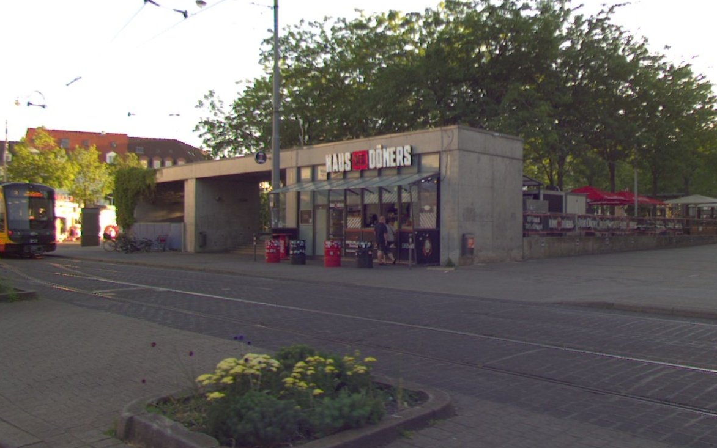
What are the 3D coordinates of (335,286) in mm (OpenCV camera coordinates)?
(-527, 1458, 14964)

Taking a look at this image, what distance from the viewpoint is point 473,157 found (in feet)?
68.6

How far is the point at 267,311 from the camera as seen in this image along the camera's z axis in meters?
10.5

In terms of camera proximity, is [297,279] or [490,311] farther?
[297,279]

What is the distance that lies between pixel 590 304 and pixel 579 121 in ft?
86.8

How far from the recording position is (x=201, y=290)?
14165 mm

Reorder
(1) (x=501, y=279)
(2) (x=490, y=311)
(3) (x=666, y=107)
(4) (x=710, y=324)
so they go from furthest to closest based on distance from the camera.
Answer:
(3) (x=666, y=107) > (1) (x=501, y=279) > (2) (x=490, y=311) > (4) (x=710, y=324)

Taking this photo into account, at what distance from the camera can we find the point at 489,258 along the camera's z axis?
845 inches

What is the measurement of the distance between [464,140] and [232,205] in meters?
18.4

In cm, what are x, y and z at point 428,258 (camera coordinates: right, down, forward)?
(239, 115, 2055)

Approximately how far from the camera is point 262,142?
41.1 m

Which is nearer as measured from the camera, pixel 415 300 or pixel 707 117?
pixel 415 300

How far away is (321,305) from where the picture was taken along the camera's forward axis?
36.4 ft

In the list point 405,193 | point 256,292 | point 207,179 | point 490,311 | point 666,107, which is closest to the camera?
point 490,311

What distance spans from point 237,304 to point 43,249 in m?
21.1

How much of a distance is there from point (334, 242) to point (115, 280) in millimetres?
6895

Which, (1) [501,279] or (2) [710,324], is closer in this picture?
(2) [710,324]

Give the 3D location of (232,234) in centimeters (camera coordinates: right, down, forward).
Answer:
(-698, 56, 3557)

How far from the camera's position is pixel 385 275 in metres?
17.6

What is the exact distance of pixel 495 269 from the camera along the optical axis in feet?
63.0

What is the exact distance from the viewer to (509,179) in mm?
22307

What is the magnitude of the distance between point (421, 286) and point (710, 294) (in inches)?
241

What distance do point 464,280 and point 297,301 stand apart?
215 inches
